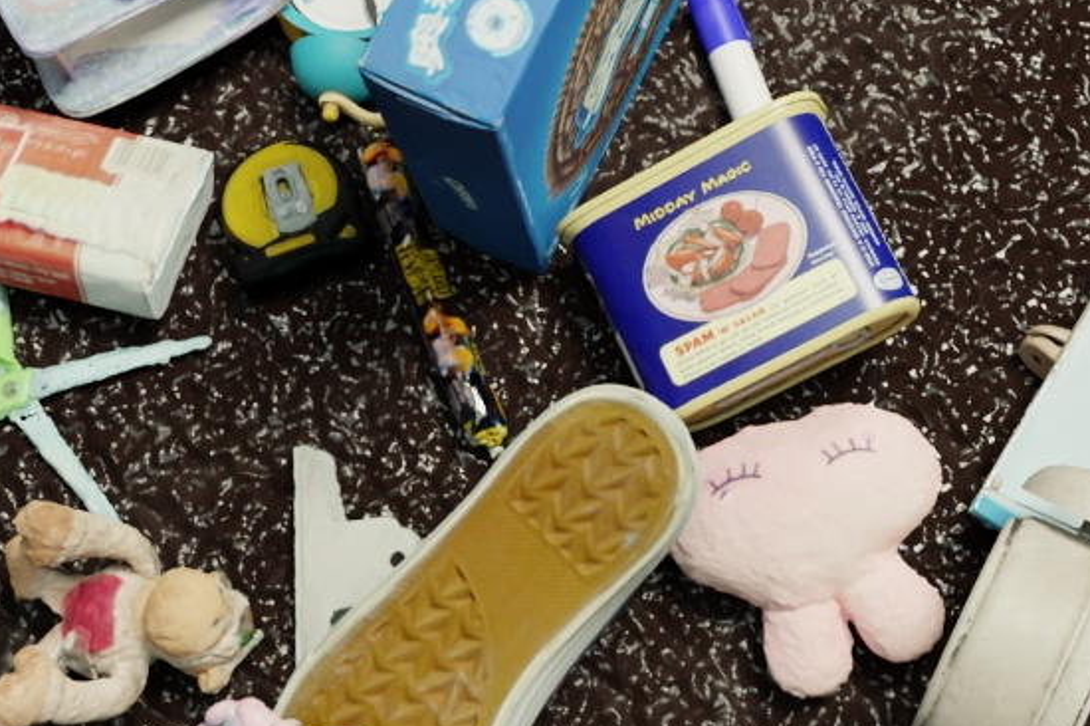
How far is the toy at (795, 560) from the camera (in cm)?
69.4
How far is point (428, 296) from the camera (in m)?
0.744
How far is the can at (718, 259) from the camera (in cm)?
71.4
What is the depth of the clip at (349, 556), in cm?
72.5
